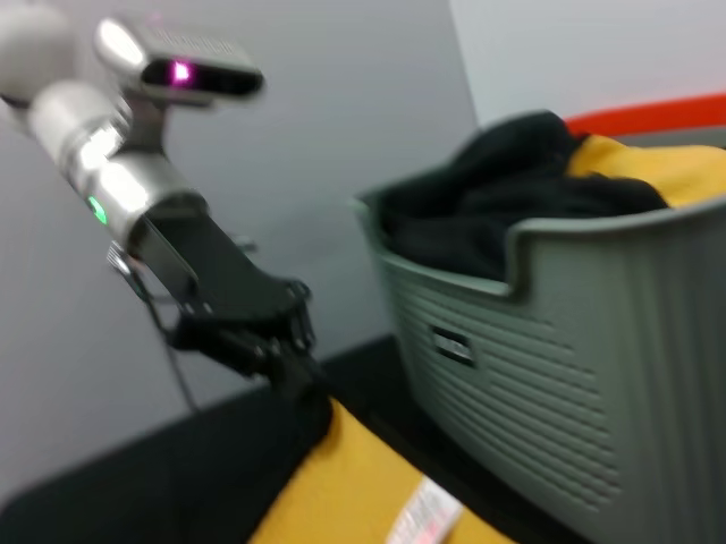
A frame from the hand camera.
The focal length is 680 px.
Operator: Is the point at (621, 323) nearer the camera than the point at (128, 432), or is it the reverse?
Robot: the point at (621, 323)
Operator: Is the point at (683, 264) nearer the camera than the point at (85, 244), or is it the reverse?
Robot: the point at (683, 264)
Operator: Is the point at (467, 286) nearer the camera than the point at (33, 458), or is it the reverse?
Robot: the point at (467, 286)
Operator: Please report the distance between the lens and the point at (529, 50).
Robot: about 70 centimetres
